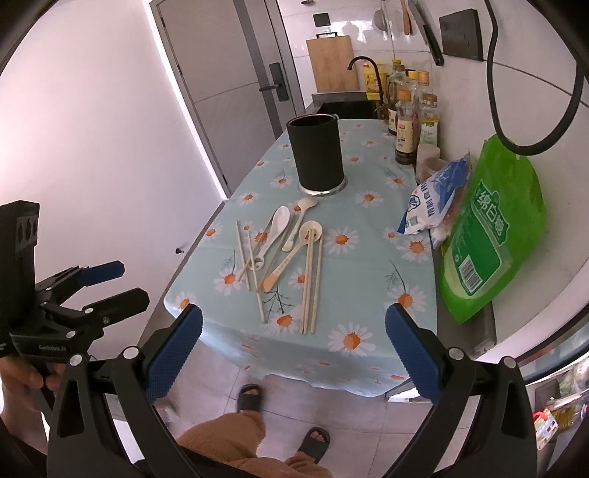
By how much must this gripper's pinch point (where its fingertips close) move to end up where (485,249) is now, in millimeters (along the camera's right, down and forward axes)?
(219, -30, 58)

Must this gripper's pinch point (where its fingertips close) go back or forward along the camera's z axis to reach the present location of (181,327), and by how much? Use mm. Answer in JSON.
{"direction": "back", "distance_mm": 42}

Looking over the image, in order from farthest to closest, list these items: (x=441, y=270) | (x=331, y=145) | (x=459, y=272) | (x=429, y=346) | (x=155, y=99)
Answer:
1. (x=155, y=99)
2. (x=331, y=145)
3. (x=441, y=270)
4. (x=459, y=272)
5. (x=429, y=346)

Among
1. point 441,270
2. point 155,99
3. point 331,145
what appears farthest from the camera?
point 155,99

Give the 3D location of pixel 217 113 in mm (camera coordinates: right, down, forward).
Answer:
(-573, -1009, 1465)

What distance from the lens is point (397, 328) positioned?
0.096 meters

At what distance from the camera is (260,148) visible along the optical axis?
5.400 ft

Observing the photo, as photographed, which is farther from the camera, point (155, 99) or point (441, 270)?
point (155, 99)

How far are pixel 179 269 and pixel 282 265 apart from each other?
160.6 centimetres

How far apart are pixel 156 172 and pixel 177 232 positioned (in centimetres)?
52.6

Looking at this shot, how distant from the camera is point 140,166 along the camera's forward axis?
1.252 m

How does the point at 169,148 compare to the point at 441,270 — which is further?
the point at 169,148

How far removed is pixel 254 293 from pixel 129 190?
1.415 metres

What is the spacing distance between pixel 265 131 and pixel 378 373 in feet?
5.355

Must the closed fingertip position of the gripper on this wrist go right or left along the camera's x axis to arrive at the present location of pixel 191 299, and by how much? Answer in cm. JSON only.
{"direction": "left", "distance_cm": 18.4}

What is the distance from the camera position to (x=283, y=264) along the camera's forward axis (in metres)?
0.376

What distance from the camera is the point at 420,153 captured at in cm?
40.0

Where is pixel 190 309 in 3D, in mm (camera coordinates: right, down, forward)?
(-49, 32, 99)

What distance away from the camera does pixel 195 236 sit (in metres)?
1.881

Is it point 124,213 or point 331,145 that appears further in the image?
point 124,213

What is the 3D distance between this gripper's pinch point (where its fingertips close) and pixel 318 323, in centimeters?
19.2

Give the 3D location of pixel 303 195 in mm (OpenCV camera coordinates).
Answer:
(25, -113, 516)

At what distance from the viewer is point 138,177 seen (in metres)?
1.260

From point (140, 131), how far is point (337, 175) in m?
1.498

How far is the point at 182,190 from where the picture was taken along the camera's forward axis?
167.1 centimetres

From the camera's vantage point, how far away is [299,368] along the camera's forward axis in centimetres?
44.3

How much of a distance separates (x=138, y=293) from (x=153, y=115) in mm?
1732
